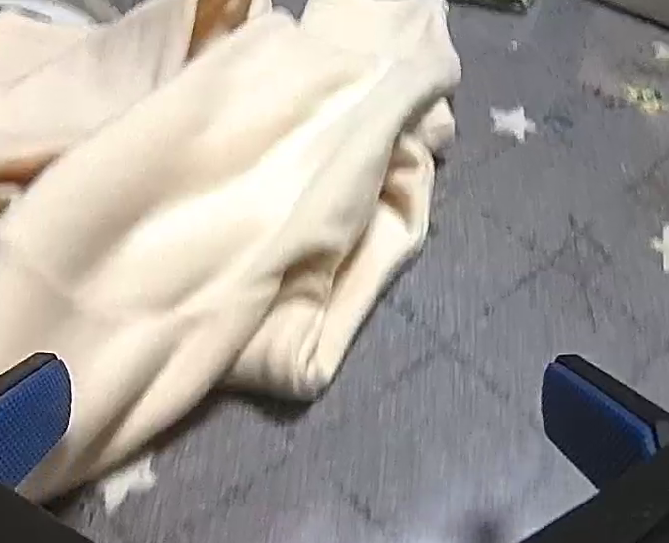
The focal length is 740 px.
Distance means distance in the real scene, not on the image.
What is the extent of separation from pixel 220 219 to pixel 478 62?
0.634ft

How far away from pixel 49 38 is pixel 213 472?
0.899ft

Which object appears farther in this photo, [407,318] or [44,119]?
[44,119]

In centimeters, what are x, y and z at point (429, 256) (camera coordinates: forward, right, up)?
(25.1, 3.2, 0.5)

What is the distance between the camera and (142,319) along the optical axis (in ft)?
0.611

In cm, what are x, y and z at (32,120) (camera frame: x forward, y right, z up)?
(26.6, -11.9, 5.7)

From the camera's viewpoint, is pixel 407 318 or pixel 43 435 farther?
pixel 407 318

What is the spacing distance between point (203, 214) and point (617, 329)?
0.135 m

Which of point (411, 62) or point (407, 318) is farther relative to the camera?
point (411, 62)

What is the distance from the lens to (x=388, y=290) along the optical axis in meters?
0.239

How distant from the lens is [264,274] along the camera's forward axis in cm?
20.3

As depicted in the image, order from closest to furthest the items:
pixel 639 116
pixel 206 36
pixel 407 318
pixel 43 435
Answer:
pixel 43 435, pixel 407 318, pixel 206 36, pixel 639 116

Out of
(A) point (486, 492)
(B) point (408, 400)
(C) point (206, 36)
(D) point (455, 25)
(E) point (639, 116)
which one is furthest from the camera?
(D) point (455, 25)

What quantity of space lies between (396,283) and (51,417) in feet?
0.466

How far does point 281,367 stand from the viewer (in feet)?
0.648

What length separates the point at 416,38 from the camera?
33.1cm

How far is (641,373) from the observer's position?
0.700 ft

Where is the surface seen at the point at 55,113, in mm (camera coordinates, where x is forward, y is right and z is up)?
(268, -109, 60)

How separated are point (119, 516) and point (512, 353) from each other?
123 millimetres

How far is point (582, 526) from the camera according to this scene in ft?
0.221

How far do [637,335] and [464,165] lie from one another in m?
0.101

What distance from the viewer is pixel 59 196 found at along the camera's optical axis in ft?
0.567

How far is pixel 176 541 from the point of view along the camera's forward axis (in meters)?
0.176
